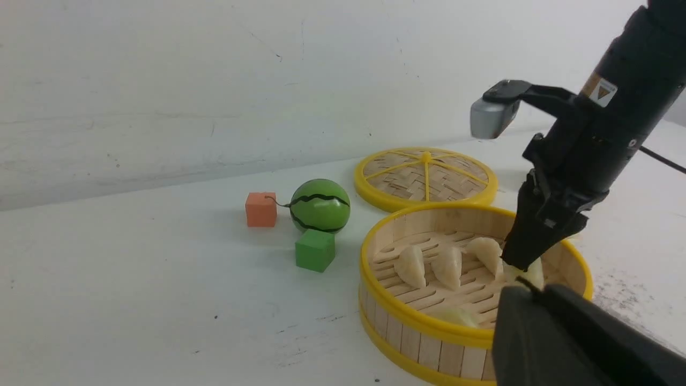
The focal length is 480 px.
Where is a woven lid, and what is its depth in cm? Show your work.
Pixel: (396, 173)
Opposite edges: (355, 182), (493, 172)
Span in pixels = sqrt((493 - 355)^2 + (182 - 172)^2) = 138 px
Actual span: about 20.3 cm
Depth = focal length * actual span / span in pixels = 480 * 20.3 / 138 = 70.6 cm
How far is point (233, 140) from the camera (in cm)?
73.4
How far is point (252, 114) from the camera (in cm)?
72.5
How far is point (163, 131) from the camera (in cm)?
69.0
